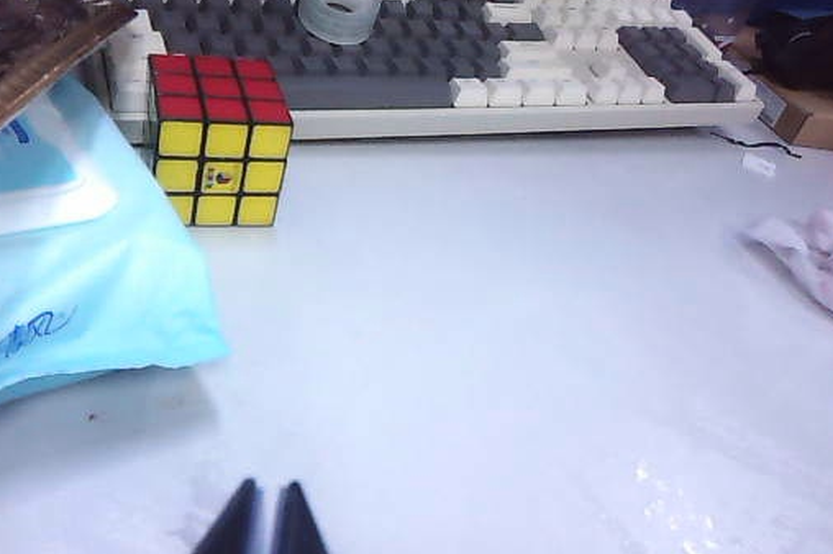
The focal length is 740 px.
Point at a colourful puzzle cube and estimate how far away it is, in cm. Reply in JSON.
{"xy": [222, 120], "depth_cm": 29.7}
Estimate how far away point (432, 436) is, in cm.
27.1
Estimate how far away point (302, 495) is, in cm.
24.2
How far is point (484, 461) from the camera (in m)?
0.268
